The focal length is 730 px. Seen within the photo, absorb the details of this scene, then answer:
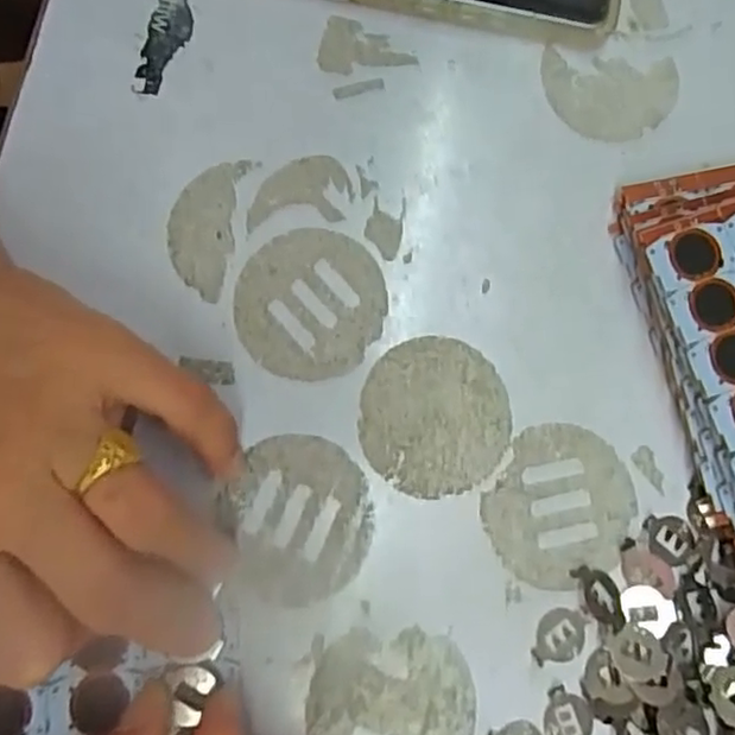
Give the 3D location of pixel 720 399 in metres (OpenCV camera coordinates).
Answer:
(0.117, 0.008, 0.243)

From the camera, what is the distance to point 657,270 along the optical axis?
0.243 meters

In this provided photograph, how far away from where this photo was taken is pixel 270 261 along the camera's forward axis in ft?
0.881

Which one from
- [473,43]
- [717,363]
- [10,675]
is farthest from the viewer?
[473,43]

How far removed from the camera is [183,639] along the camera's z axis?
24.7 cm

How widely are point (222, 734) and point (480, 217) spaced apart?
18.5cm

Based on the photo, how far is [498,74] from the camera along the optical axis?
269mm

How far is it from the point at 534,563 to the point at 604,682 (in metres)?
0.042

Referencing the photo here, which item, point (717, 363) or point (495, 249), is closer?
point (717, 363)

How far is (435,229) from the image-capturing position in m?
0.270

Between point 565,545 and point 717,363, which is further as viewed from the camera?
point 565,545

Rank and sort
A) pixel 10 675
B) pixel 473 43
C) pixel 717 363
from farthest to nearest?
pixel 473 43 > pixel 717 363 > pixel 10 675

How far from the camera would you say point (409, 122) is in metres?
0.270

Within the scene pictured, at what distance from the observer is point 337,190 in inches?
10.58

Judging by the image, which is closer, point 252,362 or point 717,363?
point 717,363

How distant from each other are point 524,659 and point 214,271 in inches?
6.72

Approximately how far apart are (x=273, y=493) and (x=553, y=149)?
164 mm

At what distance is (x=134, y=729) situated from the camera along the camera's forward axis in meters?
0.247

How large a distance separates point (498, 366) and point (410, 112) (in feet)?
0.336

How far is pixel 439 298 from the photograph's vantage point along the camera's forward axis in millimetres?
271

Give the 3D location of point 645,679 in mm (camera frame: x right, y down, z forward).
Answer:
(92, 97, 260)

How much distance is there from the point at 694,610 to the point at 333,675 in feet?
0.407

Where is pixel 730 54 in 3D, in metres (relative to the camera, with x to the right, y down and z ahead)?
(0.150, -0.129, 0.272)
